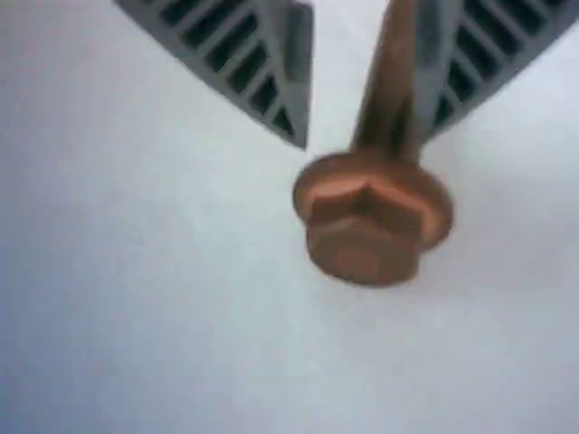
From where the picture was taken, the point at [309, 277] is about 6 inches away.
The camera is separated from the point at [48, 140] by 5 inches.
The point at [313, 149] appears at a camera distance of 5 inches.
As the crow flies, the point at [313, 149] to the point at [48, 140] is 3 inches.
The estimated distance from the point at [546, 136] to the point at [309, 277] is 4 inches.
The camera sees the point at [546, 136] at a depth of 5 inches.
As the crow flies, the point at [355, 102] to the point at [68, 108] is 4 inches.
Seen from the camera, the point at [355, 102] lies at a depth of 5 inches.
